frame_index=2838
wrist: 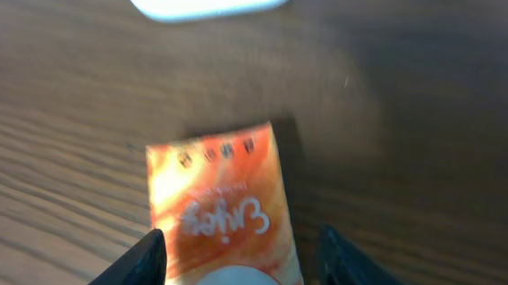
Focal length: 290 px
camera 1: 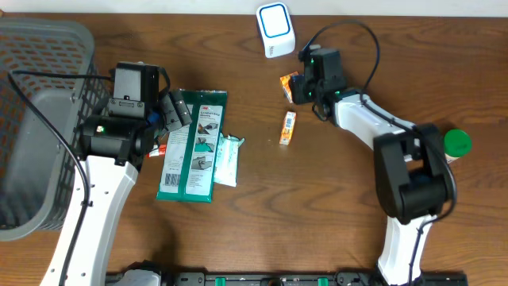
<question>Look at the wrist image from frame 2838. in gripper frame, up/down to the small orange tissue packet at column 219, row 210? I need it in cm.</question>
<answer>Up by 0.9 cm</answer>
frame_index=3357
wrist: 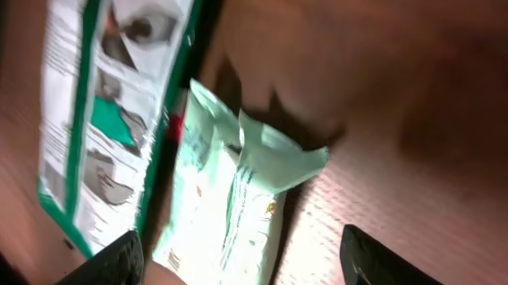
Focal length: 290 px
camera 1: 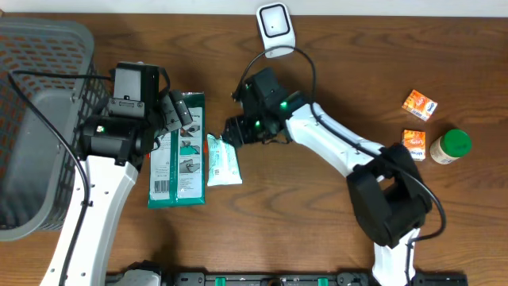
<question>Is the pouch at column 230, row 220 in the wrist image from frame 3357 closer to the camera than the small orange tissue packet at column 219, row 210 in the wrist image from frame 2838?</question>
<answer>No</answer>
